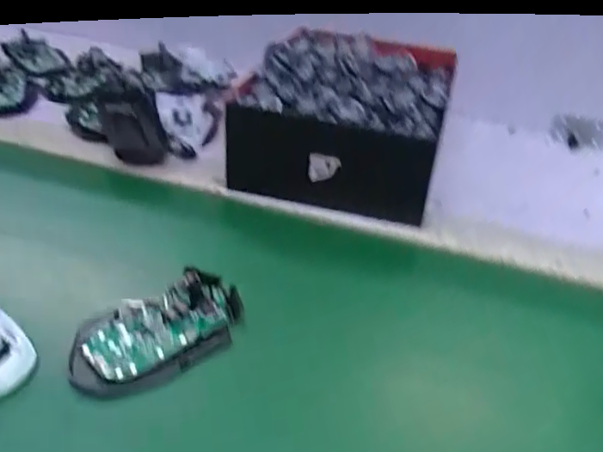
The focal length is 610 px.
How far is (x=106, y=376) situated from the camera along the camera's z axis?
37.9cm

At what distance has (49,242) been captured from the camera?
61.3 centimetres

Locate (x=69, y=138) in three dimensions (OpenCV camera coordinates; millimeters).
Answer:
(-234, -88, 632)

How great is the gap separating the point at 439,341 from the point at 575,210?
0.917 ft

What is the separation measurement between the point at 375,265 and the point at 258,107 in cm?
17.1

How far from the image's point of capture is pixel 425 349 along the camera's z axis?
52.2 centimetres

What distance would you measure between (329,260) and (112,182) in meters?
0.219

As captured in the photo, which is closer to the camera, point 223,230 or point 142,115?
point 223,230

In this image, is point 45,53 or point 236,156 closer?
point 236,156

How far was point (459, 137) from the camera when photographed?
2.213 feet

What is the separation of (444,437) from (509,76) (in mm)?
380

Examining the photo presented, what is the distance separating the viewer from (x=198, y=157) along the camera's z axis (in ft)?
2.084

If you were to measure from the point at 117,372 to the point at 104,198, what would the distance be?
0.673ft

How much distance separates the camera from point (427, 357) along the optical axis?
526 mm

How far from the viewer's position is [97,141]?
61.7 centimetres

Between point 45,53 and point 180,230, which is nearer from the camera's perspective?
point 180,230

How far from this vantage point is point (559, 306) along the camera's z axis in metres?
0.501

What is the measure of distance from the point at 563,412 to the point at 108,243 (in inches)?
17.79

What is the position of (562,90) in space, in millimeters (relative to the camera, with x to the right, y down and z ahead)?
(296, -154, 675)

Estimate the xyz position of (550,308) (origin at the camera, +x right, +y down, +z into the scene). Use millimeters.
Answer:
(210, 69, 502)

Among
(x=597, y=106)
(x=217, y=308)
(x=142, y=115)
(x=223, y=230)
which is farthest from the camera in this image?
(x=597, y=106)

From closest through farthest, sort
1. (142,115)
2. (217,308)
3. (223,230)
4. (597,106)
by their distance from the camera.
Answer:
(217,308) < (223,230) < (142,115) < (597,106)

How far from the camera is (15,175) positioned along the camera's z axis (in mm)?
576
